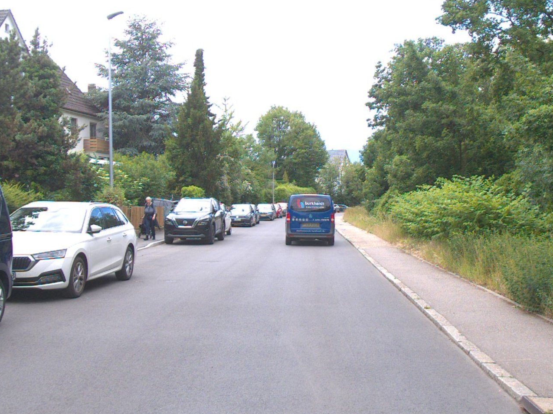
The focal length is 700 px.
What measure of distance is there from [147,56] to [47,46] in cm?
3893

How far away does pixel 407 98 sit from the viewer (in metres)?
37.1

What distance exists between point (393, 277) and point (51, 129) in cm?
1561

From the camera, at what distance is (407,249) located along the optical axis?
72.9 feet

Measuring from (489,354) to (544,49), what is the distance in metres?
25.5

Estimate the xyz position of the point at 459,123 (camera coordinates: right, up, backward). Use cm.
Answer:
(915, 398, -3463)

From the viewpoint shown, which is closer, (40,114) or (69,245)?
(69,245)

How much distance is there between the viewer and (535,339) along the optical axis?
25.3 ft

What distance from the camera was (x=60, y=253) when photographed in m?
10.9

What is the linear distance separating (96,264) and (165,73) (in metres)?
51.4

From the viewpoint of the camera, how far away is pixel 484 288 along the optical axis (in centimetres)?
1216

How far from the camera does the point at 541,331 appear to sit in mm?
8064

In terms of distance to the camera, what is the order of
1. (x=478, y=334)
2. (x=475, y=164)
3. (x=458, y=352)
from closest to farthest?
(x=458, y=352) → (x=478, y=334) → (x=475, y=164)

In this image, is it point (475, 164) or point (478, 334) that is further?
point (475, 164)

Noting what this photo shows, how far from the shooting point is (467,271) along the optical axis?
13.8 m

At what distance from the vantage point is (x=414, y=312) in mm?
10256

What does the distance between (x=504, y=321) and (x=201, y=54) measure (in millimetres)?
62857

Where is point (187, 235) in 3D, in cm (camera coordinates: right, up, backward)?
(-332, -102, -2621)

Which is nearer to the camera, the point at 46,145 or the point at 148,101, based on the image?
the point at 46,145

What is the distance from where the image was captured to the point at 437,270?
51.2ft

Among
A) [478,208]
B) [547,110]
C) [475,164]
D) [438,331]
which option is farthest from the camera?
[475,164]

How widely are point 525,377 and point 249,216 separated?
39.9 metres

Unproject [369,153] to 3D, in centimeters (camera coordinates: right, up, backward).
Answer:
(933, 510, -6958)
